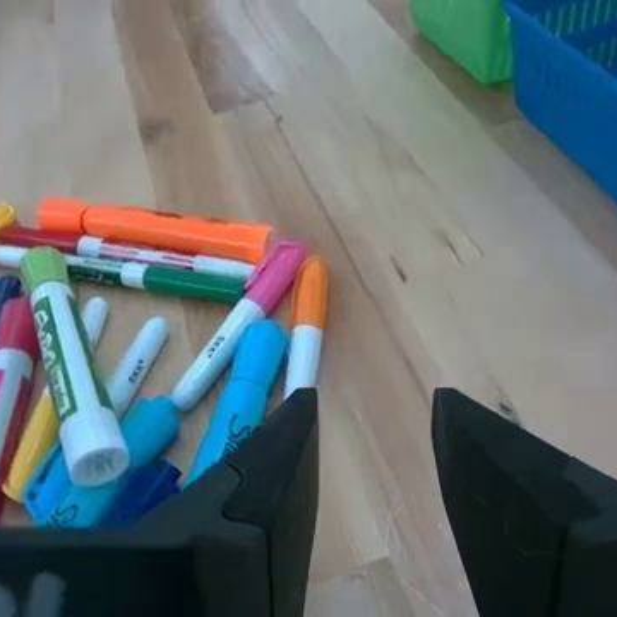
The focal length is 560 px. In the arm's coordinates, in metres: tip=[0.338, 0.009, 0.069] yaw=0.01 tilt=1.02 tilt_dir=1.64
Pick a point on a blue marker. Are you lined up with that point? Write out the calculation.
Blue marker: pixel (261, 350)
Where the gripper would land if it went straight down: (381, 534)
Offset right in the image ≈ -0.041 m
Offset up in the image ≈ 0.062 m
Image right, in the arm's axes = (cos(yaw), sin(yaw)) = (cos(0.01), sin(0.01)) = (1.000, 0.010)
Image up, in the arm's axes = (-sin(yaw), cos(yaw)) = (-0.010, 1.000)
Move = offset right * image right + offset up * image up = -0.041 * (1.000, 0.010) + 0.062 * (-0.010, 1.000) = (-0.042, 0.062) m
New position = tip + move = (0.338, 0.009) + (-0.042, 0.062) = (0.296, 0.071) m
Length of the move = sqrt((-0.042)^2 + 0.062^2) = 0.075 m
Lined up (within 0.02 m)? 0.075 >= 0.02, so no
